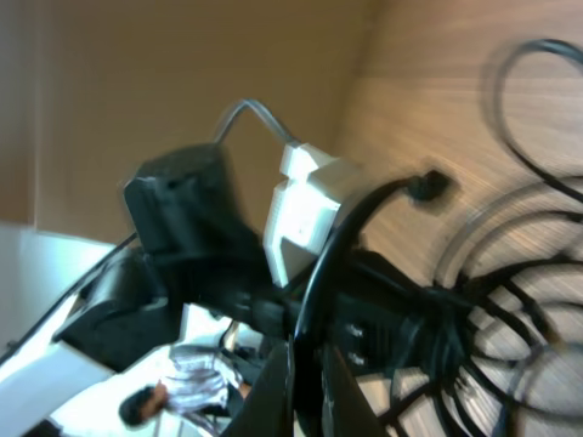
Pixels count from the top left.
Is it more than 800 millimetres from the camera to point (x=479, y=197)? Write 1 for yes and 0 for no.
0
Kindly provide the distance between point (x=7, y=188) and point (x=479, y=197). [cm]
Approximately 95.4 centimetres.
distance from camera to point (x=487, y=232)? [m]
Approximately 0.363 metres.
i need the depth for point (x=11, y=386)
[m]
Approximately 0.292 metres.
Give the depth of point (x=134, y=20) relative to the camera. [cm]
Approximately 74.3 centimetres.
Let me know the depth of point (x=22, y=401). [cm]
Approximately 29.9 centimetres.
